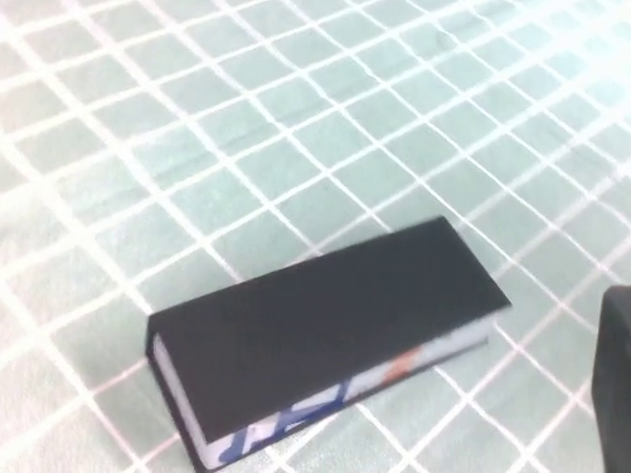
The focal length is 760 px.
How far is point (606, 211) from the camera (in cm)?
51.7
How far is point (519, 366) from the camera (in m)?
0.414
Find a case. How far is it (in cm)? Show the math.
Location: (328, 326)
Edge pixels: (166, 402), (473, 254)
Span in the image = √((473 - 166)² + (402 - 254)²) = 341 px
Real span ≈ 17.1 cm
Depth = focal length · real span / span in the image = 760 · 17.1 / 341 = 38.1 cm
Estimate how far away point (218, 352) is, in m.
0.332
